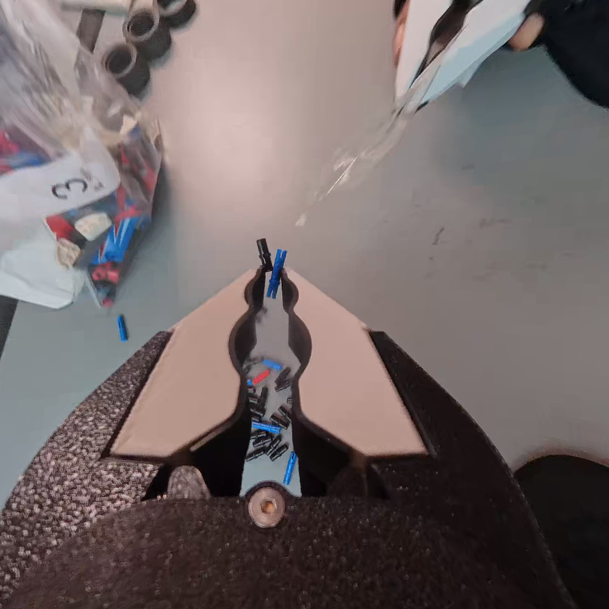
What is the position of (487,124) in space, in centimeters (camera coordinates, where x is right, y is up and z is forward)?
(14.6, 14.6, 27.3)

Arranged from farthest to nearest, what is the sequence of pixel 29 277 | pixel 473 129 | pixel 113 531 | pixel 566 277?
1. pixel 473 129
2. pixel 566 277
3. pixel 29 277
4. pixel 113 531

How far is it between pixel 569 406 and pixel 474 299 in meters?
0.092

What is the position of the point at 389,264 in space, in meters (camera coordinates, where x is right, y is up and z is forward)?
(0.066, 0.032, 0.264)

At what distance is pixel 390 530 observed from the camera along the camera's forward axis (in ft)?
0.166

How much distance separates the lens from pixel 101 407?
68mm

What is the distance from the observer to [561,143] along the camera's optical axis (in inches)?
10.37

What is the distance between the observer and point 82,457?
0.058 metres

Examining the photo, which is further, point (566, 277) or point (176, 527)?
point (566, 277)

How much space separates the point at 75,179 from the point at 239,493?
0.253 meters

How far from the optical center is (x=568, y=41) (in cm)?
26.0

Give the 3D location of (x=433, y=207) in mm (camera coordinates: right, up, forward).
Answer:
(102, 79, 267)

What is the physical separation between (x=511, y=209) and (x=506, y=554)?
267 mm

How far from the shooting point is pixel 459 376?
0.807ft

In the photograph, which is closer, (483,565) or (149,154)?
(483,565)

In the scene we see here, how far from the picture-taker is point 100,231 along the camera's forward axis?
0.774 ft

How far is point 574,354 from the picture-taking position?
0.240 meters

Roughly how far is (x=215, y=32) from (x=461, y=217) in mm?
307

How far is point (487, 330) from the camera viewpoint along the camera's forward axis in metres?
0.249

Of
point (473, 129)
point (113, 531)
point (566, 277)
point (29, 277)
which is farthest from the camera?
point (473, 129)

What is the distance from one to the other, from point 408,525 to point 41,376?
14.13 inches

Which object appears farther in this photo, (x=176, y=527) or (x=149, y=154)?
(x=149, y=154)

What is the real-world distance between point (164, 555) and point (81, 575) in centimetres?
1.1
